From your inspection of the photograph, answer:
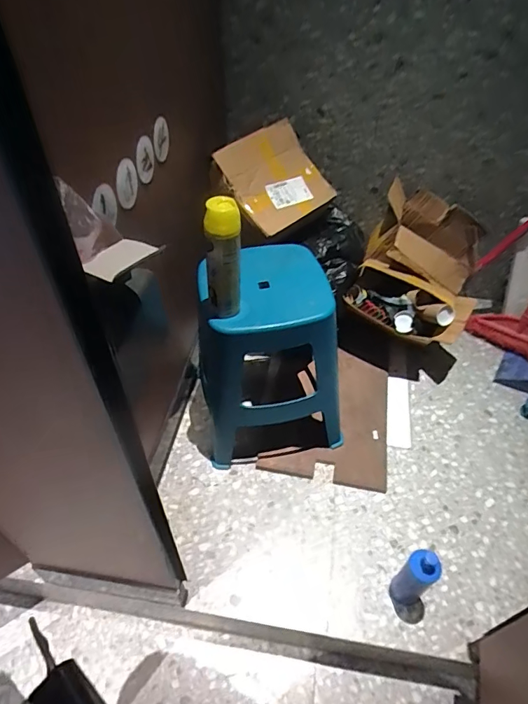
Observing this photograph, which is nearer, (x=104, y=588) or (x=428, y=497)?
(x=104, y=588)

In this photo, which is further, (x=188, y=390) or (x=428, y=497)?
(x=188, y=390)

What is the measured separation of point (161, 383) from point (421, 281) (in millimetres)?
789

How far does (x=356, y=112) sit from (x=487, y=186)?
44.7 cm

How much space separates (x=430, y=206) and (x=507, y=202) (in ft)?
0.733

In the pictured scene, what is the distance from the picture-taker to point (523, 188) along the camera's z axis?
1.293 m

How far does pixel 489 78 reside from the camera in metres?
1.085

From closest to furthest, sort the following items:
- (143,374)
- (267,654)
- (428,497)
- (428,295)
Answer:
(143,374) → (267,654) → (428,497) → (428,295)

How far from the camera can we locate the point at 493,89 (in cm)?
110.6

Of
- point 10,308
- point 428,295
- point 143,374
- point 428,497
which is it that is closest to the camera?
point 10,308

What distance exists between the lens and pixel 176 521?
3.538ft

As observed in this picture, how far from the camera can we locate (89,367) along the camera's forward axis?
58.2cm

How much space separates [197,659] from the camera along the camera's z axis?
3.305ft

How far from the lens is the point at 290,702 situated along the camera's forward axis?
3.156ft

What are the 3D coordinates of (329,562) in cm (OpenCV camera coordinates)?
(14.7, 47.2, 102.0)

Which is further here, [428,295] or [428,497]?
[428,295]

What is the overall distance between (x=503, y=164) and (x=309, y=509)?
3.505 feet

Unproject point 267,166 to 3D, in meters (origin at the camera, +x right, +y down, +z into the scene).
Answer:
(0.008, -0.478, 1.177)

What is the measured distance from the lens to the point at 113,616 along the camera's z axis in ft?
3.481

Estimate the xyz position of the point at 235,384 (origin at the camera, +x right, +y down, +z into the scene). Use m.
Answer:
(-0.064, 0.073, 1.026)

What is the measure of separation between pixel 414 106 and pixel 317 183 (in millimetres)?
304

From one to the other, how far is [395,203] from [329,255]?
0.916 feet

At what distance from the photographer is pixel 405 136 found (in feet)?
3.985
